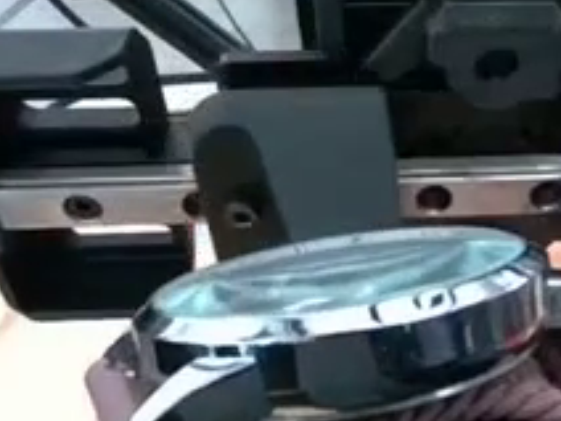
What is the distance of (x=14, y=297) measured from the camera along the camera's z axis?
17.3 cm

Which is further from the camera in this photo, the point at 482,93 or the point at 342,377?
the point at 482,93

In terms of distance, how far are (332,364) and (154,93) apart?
0.313 feet

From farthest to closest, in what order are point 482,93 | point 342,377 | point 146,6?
1. point 146,6
2. point 482,93
3. point 342,377

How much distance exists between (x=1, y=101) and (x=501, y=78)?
83 millimetres

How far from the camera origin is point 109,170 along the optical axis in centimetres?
15.8

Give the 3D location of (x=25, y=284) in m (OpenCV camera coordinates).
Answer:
(-0.046, 0.014, 0.174)

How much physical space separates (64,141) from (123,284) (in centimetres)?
3.1

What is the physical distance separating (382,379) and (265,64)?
0.277 ft

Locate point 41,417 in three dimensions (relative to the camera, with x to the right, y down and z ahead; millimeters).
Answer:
(-99, 89, 395)

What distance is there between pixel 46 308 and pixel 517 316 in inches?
4.75

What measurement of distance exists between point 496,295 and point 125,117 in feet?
0.327

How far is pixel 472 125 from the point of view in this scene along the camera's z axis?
145 millimetres

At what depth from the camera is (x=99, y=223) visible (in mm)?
161

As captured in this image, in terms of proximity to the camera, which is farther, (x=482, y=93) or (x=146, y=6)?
(x=146, y=6)

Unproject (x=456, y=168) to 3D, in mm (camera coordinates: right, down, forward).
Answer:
(30, -7, 146)

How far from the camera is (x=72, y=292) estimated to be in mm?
177

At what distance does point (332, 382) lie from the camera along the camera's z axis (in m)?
0.071

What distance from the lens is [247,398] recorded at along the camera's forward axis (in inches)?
2.84

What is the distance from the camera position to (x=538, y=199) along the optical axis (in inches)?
5.77

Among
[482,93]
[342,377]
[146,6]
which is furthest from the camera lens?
[146,6]

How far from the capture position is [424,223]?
0.152 m
